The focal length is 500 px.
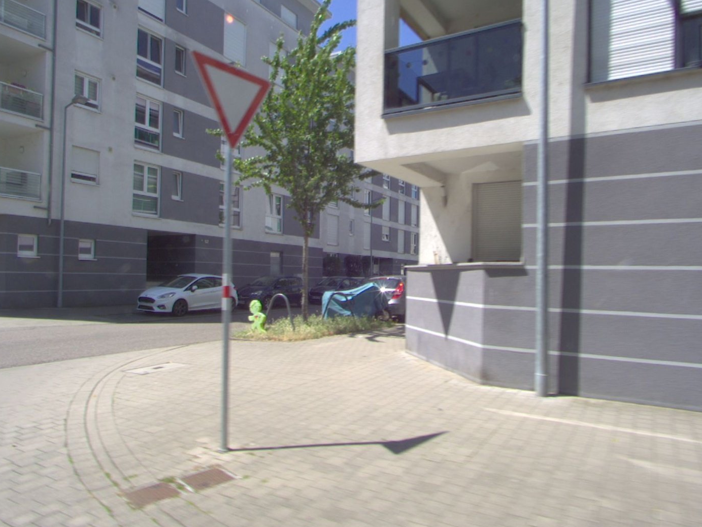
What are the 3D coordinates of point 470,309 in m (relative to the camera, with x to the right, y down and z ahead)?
(1.66, 0.61, 6.90)

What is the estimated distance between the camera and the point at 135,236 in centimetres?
2123

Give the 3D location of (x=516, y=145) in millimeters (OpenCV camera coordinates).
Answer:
(2174, -1487, 6517)

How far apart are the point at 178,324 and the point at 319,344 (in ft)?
19.7

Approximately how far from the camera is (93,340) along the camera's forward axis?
1076cm

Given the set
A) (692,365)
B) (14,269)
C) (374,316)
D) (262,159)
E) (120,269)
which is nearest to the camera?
(692,365)

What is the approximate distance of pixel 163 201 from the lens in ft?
73.7

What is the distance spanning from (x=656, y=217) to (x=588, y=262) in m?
0.85

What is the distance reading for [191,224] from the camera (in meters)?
23.8

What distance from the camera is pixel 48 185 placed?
716 inches

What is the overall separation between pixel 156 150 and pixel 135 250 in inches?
175

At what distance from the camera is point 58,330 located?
1227cm

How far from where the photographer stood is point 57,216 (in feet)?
60.6

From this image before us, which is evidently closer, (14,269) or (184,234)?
(14,269)

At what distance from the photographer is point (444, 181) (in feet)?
30.8

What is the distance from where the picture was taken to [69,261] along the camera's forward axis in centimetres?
1885

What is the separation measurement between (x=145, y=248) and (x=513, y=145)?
18719mm

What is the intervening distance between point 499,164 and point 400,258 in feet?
135

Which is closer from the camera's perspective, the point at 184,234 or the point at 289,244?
the point at 184,234

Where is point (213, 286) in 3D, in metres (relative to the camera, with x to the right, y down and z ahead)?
(-5.28, 0.84, 19.25)

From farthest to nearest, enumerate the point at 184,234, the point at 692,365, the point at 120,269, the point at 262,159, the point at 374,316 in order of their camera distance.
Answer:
1. the point at 184,234
2. the point at 120,269
3. the point at 374,316
4. the point at 262,159
5. the point at 692,365

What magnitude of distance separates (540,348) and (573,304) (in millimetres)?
650

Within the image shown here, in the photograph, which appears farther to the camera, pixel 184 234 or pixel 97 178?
pixel 184 234
